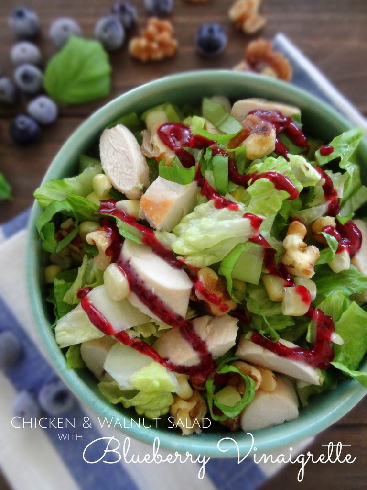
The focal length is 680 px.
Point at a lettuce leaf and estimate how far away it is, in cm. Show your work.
Pixel: (209, 233)
Edges: (171, 247), (249, 220)
Span in pixels = sqrt((249 - 171)**2 + (247 - 220)**2) = 83 px
Real span ~ 2.8 cm
Depth = focal length * real span / span in pixels = 680 * 2.8 / 83 = 22.9 cm
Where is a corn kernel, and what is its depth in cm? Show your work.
Pixel: (115, 283)
Edges: (109, 264), (121, 299)
Span in pixels = sqrt((121 - 109)**2 + (299 - 264)**2) = 37 px
Real span ~ 1.3 cm
Depth = focal length * real span / span in pixels = 680 * 1.3 / 37 = 23.9 cm
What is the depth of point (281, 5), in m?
0.35
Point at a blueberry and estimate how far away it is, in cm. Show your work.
Pixel: (56, 398)
Edges: (40, 389), (72, 406)
Span in pixels = sqrt((72 - 40)**2 + (406 - 389)**2) = 36 px
Real span ~ 1.6 cm
Depth = focal length * real span / span in pixels = 680 * 1.6 / 36 = 30.2 cm
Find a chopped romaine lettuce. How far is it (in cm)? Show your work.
Pixel: (138, 400)
Edges: (99, 388), (169, 406)
Span in pixels = sqrt((169 - 99)**2 + (406 - 388)**2) = 72 px
Real span ~ 2.6 cm
Depth = focal length * real span / span in pixels = 680 * 2.6 / 72 = 24.6 cm
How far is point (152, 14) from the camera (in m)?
0.35
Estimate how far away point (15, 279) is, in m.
0.32
